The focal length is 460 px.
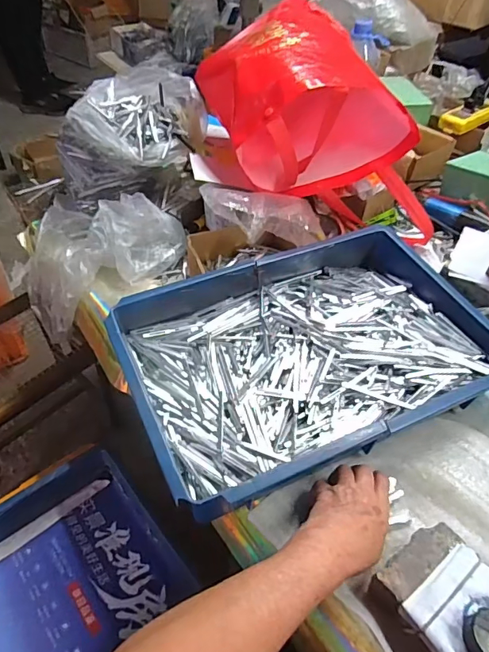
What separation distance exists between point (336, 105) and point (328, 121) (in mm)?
30

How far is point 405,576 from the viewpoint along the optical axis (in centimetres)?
39.6

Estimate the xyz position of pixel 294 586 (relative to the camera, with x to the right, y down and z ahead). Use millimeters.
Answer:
(38, 195, 336)

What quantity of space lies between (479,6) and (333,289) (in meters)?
1.036

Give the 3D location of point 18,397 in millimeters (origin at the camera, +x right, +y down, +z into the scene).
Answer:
(-404, 129, 815)

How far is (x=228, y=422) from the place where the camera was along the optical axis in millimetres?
502

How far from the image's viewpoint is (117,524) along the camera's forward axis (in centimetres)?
70.2

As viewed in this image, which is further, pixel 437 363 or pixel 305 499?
pixel 437 363

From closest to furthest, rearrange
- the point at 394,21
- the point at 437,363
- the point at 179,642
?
the point at 179,642 → the point at 437,363 → the point at 394,21

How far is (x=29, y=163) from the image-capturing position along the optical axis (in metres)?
1.592

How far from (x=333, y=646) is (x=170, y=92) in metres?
0.773

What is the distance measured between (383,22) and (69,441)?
3.857 feet

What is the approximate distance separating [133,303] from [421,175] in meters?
0.643

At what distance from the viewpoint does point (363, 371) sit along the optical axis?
551 mm

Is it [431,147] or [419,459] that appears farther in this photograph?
[431,147]

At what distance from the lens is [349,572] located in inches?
14.40

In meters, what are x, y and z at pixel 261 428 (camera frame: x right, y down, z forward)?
(0.019, 0.116, 0.513)

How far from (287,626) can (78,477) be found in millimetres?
477

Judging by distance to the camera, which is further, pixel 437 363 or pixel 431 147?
pixel 431 147

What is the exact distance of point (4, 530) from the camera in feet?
2.139

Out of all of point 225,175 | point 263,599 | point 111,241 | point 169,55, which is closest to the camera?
point 263,599

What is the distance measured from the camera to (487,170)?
74.9 cm

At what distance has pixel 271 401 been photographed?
0.532 m
